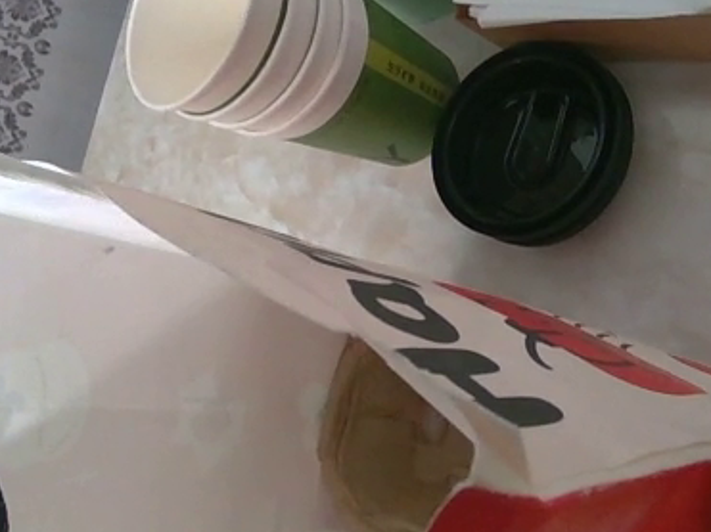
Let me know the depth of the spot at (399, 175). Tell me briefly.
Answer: The depth of the spot at (399, 175) is 41.7 cm.
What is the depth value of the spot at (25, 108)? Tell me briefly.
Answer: The spot at (25, 108) appears at a camera distance of 68.6 cm.
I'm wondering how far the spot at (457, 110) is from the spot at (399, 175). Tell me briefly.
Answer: Straight-line distance, the spot at (399, 175) to the spot at (457, 110): 7.8 cm.
